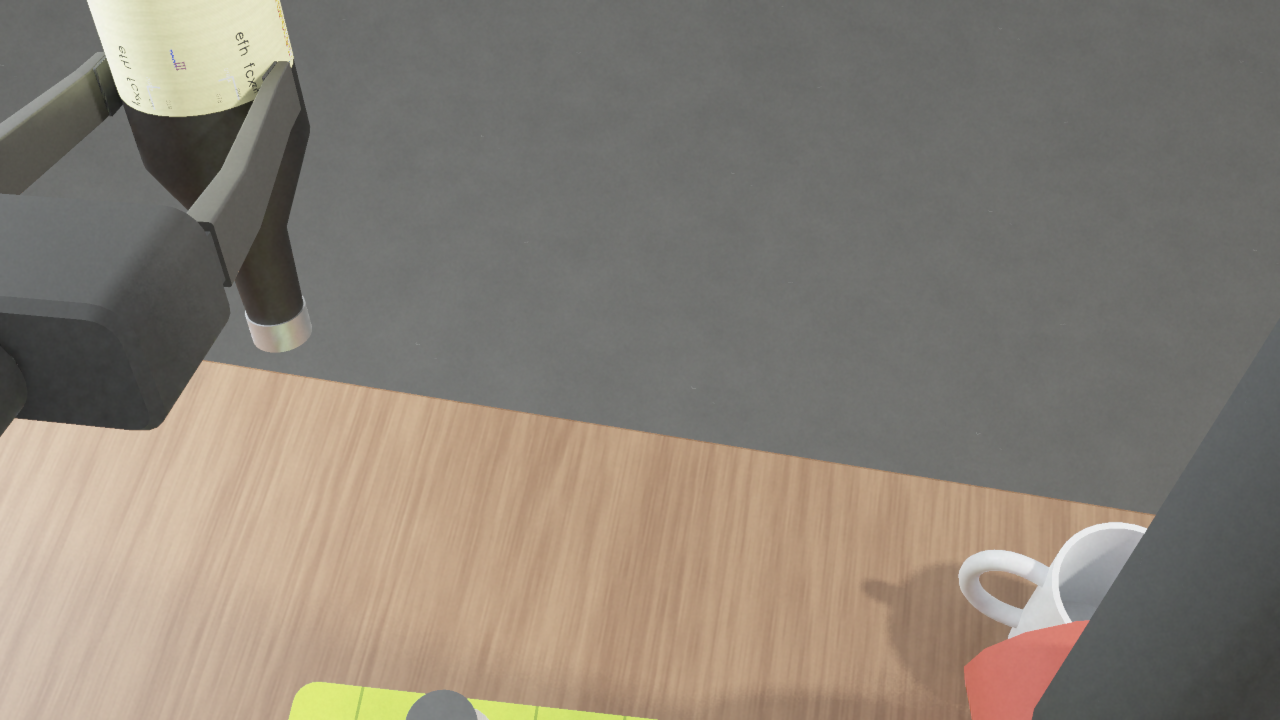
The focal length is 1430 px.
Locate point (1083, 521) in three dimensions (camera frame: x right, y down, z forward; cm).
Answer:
(24.1, 8.8, 77.4)

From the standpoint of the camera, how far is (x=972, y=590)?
27.89 inches

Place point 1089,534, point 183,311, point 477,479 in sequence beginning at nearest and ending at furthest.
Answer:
point 183,311 → point 1089,534 → point 477,479

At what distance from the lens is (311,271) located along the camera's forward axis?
1.622m

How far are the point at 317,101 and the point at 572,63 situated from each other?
321 millimetres

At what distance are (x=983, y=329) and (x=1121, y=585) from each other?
3.897 feet

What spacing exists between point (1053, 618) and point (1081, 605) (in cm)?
9.6

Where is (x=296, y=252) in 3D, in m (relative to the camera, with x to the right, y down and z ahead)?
(-0.394, -0.123, 1.636)

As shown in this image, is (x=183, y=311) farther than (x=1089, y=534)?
No

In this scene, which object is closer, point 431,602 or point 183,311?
point 183,311

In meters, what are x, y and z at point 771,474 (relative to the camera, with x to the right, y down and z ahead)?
(0.072, 0.063, 0.786)

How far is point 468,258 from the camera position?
163.6cm

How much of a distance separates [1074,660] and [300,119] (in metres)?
0.396

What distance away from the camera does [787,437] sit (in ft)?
4.976

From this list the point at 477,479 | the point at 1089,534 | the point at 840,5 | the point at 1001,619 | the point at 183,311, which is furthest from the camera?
the point at 840,5

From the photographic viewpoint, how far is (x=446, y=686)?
717 mm

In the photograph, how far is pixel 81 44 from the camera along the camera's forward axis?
71.13 inches

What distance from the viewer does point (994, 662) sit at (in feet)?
1.884

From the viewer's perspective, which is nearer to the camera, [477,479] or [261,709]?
[261,709]

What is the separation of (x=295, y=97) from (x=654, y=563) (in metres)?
0.305

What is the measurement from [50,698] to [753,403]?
3.068 ft

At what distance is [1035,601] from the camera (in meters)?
0.683

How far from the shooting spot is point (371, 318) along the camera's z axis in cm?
158.9
